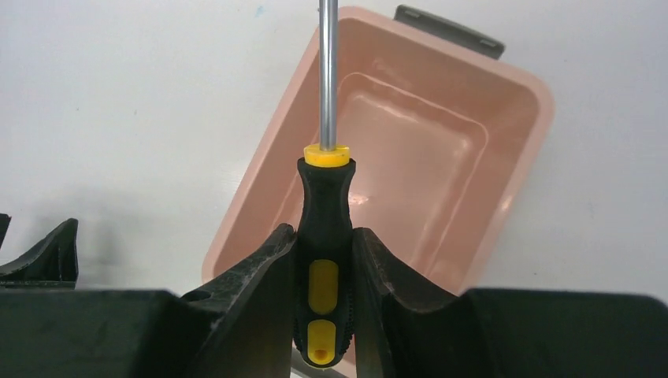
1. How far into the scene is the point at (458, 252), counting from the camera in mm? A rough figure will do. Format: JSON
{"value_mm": 328}
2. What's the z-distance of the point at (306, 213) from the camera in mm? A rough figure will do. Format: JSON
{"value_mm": 122}
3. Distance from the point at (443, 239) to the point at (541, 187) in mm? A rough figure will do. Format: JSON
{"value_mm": 136}
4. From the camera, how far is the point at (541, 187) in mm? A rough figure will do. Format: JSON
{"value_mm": 409}
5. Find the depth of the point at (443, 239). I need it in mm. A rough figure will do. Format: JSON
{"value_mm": 408}
